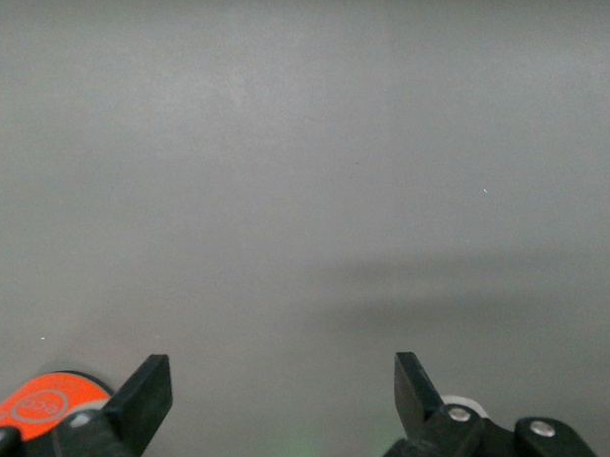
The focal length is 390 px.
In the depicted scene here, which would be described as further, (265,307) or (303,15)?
(265,307)

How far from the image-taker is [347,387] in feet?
2.009

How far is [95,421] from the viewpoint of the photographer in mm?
104

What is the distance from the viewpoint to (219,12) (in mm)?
522

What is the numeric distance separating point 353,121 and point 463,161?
0.170 metres

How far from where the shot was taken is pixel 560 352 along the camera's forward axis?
0.594m

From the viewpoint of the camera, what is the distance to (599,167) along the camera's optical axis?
545mm

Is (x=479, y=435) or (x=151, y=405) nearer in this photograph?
(x=479, y=435)

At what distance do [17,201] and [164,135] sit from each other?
249 mm

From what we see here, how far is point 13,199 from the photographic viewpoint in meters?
0.573

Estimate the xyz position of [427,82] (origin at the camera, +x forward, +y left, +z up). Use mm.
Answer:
(531, -170, 203)

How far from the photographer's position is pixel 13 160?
56.3 cm

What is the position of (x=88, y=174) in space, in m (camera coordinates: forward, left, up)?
(0.565, 0.318, 0.079)

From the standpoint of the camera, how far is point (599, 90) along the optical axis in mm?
528

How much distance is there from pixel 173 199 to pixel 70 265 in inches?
7.73

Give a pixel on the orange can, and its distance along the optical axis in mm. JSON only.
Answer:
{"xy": [43, 401], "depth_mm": 559}

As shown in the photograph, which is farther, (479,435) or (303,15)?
(303,15)

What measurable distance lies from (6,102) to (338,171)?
48.4 centimetres
